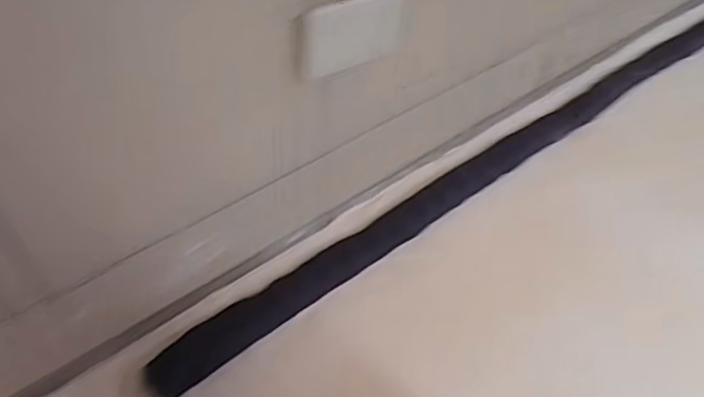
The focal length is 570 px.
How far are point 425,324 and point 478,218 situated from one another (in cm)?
18.8

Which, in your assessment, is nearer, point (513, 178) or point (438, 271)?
point (438, 271)

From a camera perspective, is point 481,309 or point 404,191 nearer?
point 481,309

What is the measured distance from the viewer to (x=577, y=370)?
0.634 meters

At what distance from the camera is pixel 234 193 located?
0.619 m

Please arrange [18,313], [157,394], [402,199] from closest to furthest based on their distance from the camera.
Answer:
1. [18,313]
2. [157,394]
3. [402,199]

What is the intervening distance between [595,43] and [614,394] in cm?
63.9

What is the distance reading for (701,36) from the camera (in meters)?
1.059

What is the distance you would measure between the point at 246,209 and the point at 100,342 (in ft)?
0.640

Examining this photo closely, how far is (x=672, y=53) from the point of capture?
40.32 inches

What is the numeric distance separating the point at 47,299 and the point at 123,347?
0.371ft

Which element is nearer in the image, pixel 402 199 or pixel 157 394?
pixel 157 394

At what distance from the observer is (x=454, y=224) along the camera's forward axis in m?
0.746

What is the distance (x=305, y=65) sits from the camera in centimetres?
52.7

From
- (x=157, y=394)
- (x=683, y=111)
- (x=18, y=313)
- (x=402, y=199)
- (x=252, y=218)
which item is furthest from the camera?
(x=683, y=111)

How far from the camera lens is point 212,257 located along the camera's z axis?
2.075 ft

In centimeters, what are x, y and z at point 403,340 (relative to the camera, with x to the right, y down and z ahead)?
(5.6, 15.4, 62.2)

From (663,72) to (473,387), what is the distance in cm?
71.7

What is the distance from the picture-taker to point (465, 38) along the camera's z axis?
2.271ft

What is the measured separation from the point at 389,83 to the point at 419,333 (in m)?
0.283

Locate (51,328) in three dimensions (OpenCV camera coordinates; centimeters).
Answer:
(-27.9, 12.1, 55.7)

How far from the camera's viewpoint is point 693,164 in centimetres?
90.2

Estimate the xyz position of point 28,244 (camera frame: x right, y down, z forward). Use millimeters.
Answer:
(-261, 37, 484)
